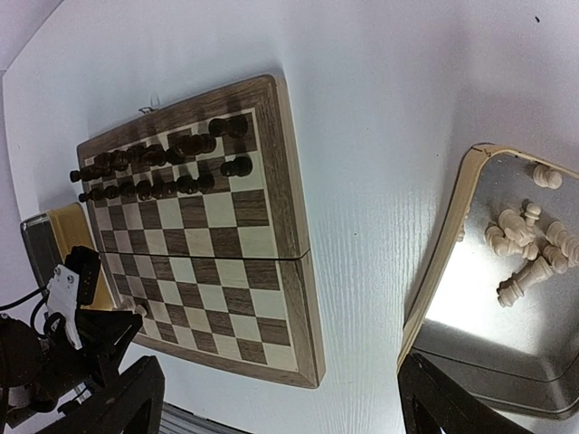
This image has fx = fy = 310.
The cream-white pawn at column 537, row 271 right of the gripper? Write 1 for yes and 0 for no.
1
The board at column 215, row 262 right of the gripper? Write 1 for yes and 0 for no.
0
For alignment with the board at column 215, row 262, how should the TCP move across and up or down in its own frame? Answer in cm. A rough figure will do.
Move 6 centimeters left and 7 centimeters down.
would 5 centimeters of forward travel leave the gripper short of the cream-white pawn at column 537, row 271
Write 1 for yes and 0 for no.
1
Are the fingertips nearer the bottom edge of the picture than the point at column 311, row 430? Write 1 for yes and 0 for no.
0.
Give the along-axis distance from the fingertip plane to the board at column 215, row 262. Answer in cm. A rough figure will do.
Roughly 17 centimeters ahead of the tips.
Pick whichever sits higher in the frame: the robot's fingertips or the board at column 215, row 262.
The board at column 215, row 262 is higher in the frame.
